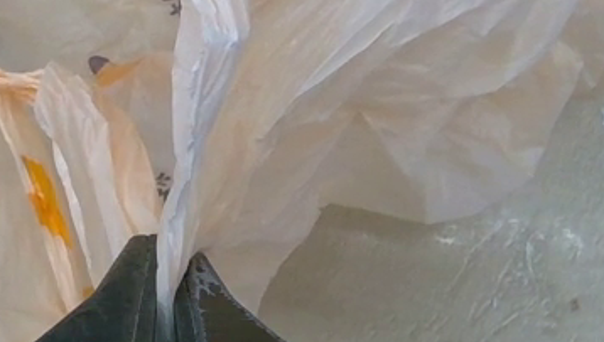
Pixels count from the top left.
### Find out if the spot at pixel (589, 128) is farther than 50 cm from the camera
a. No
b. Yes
a

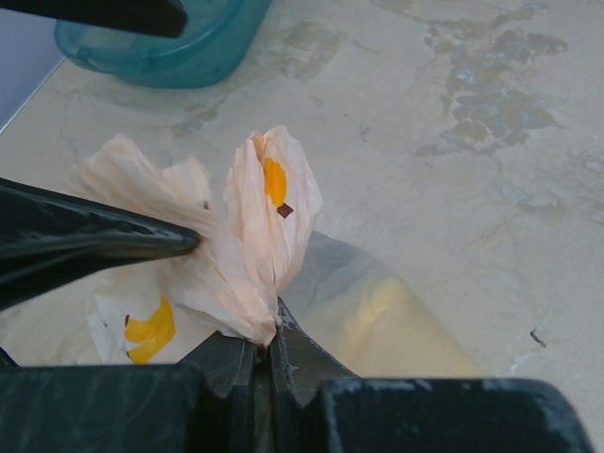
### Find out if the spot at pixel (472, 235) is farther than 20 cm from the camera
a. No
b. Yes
b

